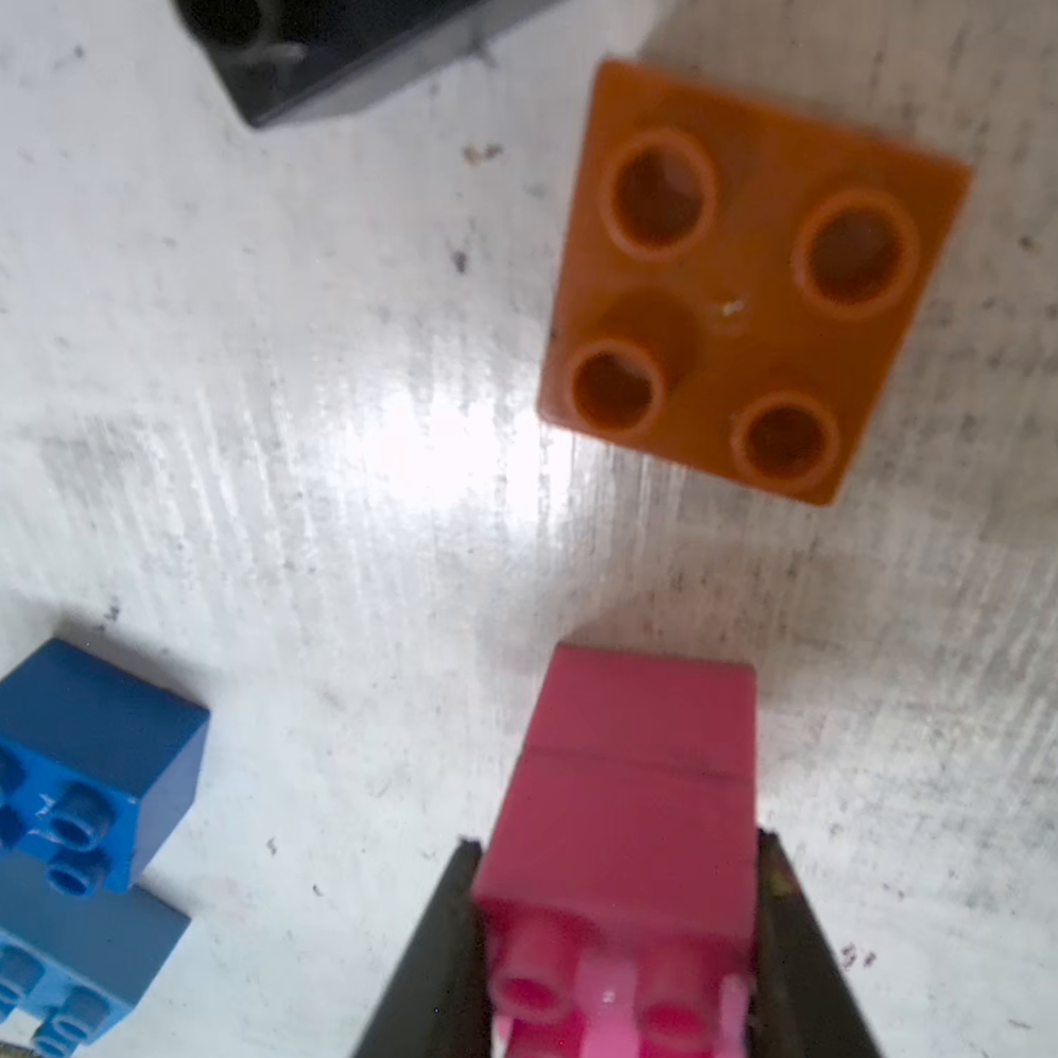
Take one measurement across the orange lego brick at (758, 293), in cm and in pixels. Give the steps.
Real size ≈ 3.1 cm
Edge pixels: (566, 234), (901, 338)
Size in pixels = √((901 - 566)² + (338 - 234)²) = 351 px
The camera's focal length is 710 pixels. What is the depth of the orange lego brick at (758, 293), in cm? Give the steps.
Depth = focal length × real size / size in pixels = 710 × 3.1 / 351 = 6.3 cm
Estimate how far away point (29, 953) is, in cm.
15.4
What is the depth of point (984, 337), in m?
0.082
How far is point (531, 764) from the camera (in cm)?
9.7
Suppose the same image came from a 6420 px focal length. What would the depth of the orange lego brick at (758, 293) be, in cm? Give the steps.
Depth = focal length × real size / size in pixels = 6420 × 3.1 / 351 = 56.7 cm
